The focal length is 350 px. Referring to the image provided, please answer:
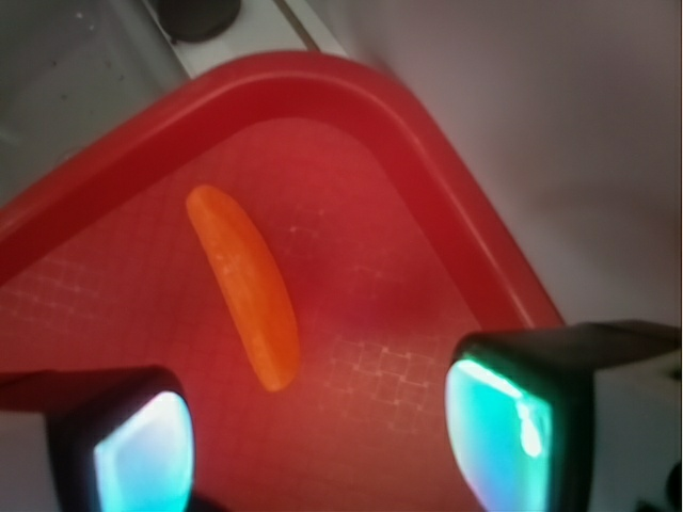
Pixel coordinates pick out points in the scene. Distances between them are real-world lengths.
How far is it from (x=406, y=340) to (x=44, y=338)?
5.49 inches

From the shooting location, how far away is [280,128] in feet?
0.453

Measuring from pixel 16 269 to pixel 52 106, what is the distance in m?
0.097

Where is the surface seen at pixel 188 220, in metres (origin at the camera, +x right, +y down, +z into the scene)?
(-0.052, -0.016, 0.135)

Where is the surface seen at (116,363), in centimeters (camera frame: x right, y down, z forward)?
(-7.8, 3.8, 12.9)

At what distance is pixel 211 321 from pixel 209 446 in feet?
0.149

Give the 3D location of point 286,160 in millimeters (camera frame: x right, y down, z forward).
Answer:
(-15, -39, 137)

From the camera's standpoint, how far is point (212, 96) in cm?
12.6

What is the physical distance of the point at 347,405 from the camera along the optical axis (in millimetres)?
126

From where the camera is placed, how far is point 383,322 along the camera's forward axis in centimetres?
13.0

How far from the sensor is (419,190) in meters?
0.128

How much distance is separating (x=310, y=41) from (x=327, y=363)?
0.446ft

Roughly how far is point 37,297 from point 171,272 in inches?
2.21

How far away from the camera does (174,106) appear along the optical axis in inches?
4.93

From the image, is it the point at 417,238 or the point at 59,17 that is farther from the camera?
the point at 59,17

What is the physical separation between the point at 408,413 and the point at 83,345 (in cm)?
12.5

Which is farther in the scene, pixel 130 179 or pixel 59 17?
pixel 59 17

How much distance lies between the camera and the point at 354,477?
0.123 meters

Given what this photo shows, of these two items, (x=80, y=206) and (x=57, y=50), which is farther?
(x=57, y=50)

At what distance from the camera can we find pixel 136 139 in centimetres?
12.3

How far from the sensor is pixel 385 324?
130mm
